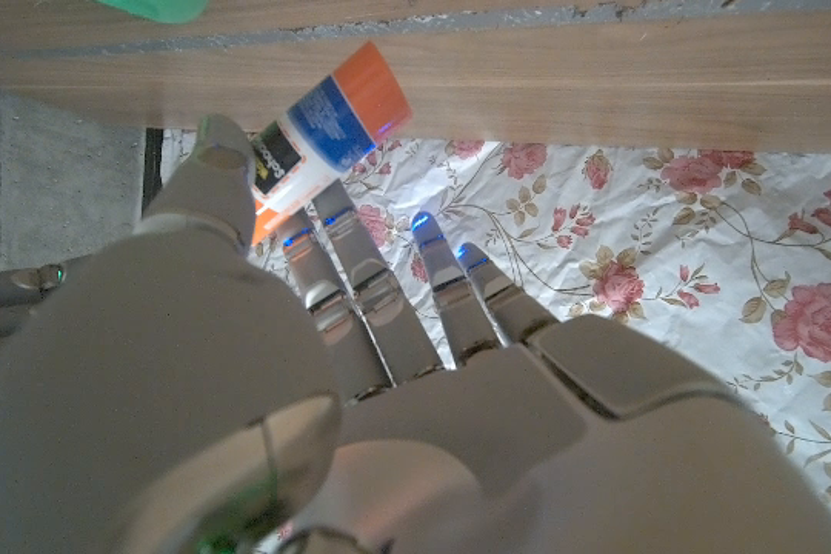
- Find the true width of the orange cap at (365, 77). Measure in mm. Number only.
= 16
